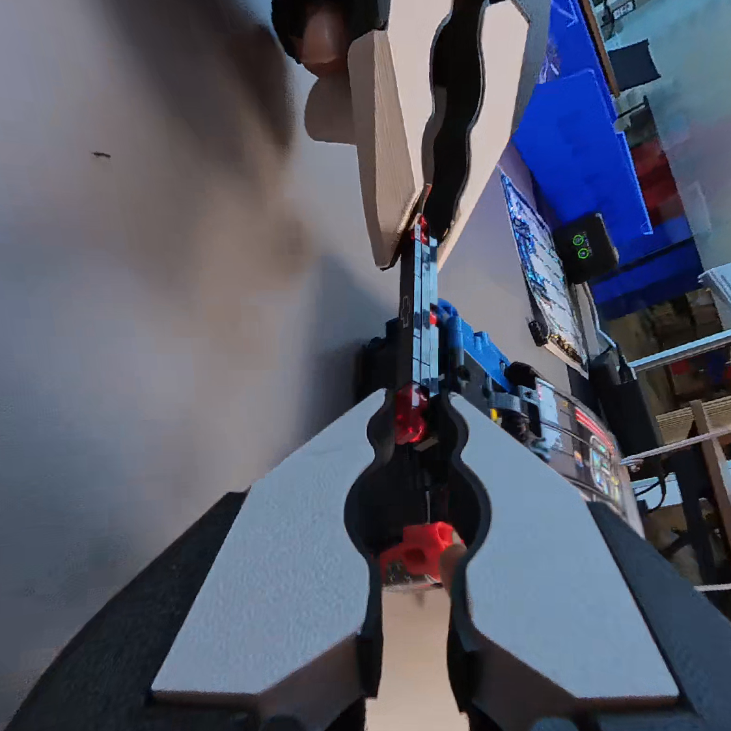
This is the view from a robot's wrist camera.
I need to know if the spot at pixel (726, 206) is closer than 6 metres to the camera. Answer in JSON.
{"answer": true}
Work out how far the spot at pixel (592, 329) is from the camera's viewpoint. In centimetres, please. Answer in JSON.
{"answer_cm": 70.7}
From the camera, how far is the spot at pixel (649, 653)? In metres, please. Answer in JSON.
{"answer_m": 0.059}
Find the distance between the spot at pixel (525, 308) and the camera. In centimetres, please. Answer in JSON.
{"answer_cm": 47.3}
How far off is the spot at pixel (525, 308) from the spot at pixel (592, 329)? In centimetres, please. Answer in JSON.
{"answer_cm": 29.0}
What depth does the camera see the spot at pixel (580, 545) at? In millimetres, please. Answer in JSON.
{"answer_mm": 77}
